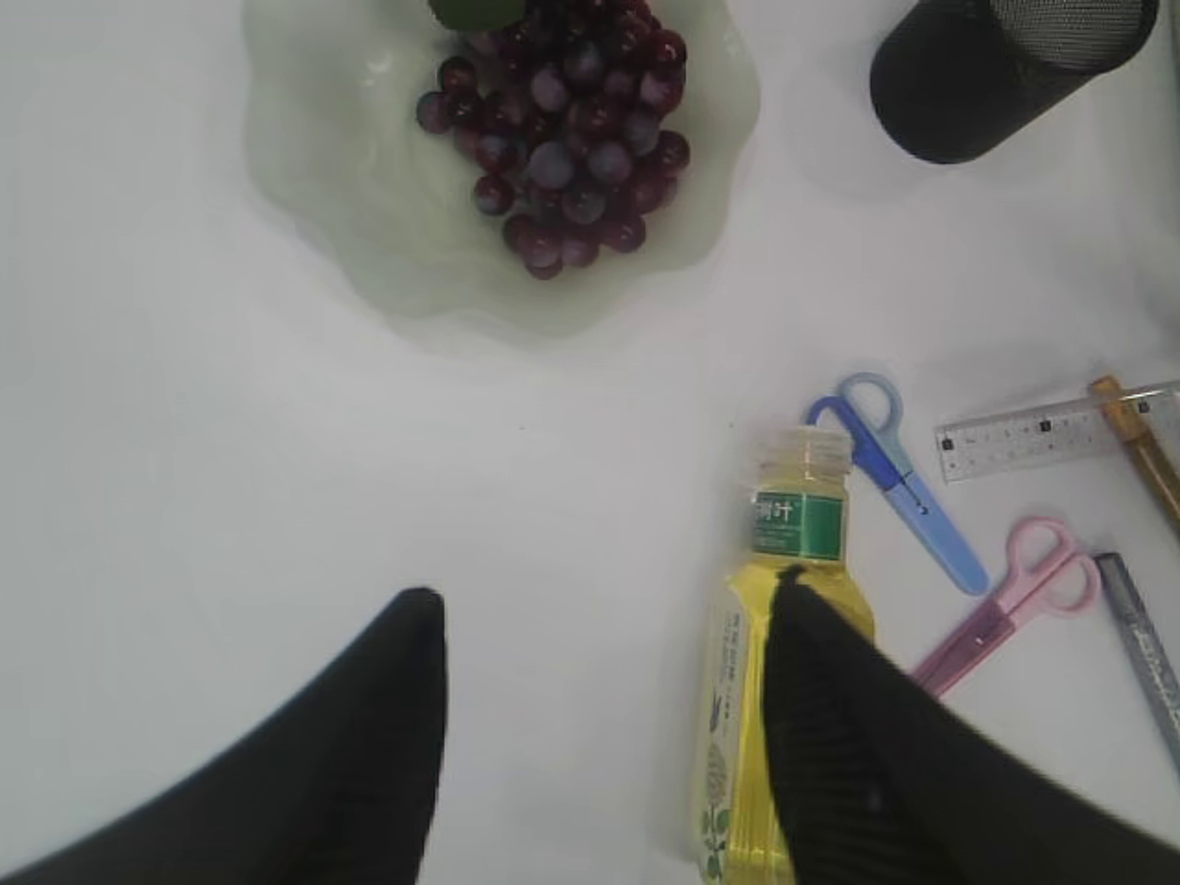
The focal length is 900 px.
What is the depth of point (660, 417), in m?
0.44
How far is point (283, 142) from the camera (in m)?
0.39
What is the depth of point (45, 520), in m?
0.41
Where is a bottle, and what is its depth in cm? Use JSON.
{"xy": [801, 498], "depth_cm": 39.7}
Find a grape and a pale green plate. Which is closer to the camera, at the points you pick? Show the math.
Grape: at (550, 166), depth ~ 37.3 cm
Pale green plate: at (338, 152), depth ~ 41.0 cm
Depths: 37.3 < 41.0
Closer to the camera: grape
